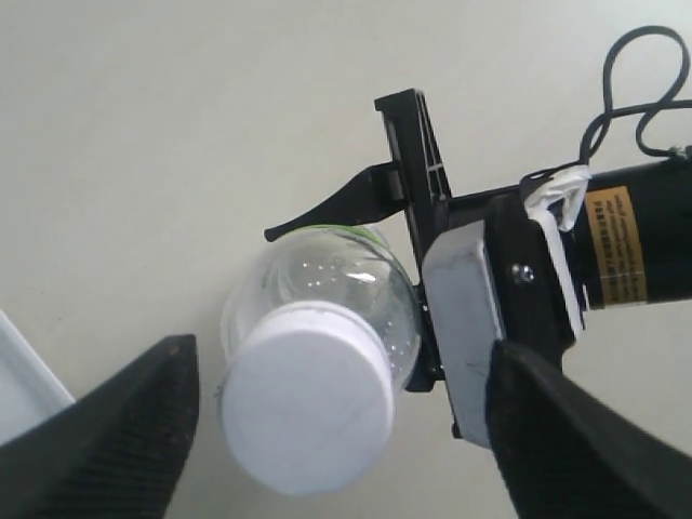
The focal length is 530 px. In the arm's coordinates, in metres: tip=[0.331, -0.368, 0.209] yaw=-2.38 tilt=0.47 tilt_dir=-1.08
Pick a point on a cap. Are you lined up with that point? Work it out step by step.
Cap: at (306, 395)
Where the gripper would land: (348, 373)
Gap right in the picture ≈ -0.010 m
Gap up in the picture ≈ -0.004 m
Picture right, in the arm's axes = (cos(yaw), sin(yaw)) = (cos(-2.38), sin(-2.38)) = (-0.724, -0.690)
Picture up, in the arm's axes = (-sin(yaw), cos(yaw)) = (0.690, -0.724)
Move = gap right × picture right + gap up × picture up = -0.010 × (-0.724, -0.690) + (-0.004) × (0.690, -0.724) = (0.004, 0.010) m
New position = tip + move = (0.331, -0.368) + (0.004, 0.010) = (0.335, -0.358) m
Distance to move = √(0.004² + 0.010²) = 0.011 m
Lined up (within 0.02 m)? 0.011 < 0.02, so yes
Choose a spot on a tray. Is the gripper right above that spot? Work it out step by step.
Tray: at (23, 380)
Where the gripper would land: (348, 373)
Gap right in the picture ≈ -0.165 m
Gap up in the picture ≈ -0.038 m
Picture right, in the arm's axes = (cos(yaw), sin(yaw)) = (cos(-2.38), sin(-2.38)) = (-0.724, -0.690)
Picture up, in the arm's axes = (-sin(yaw), cos(yaw)) = (0.690, -0.724)
Move = gap right × picture right + gap up × picture up = -0.165 × (-0.724, -0.690) + (-0.038) × (0.690, -0.724) = (0.093, 0.141) m
New position = tip + move = (0.331, -0.368) + (0.093, 0.141) = (0.424, -0.227) m
Distance to move = √(0.093² + 0.141²) = 0.169 m
Lined up (within 0.02 m)? 0.169 ≥ 0.02, so no
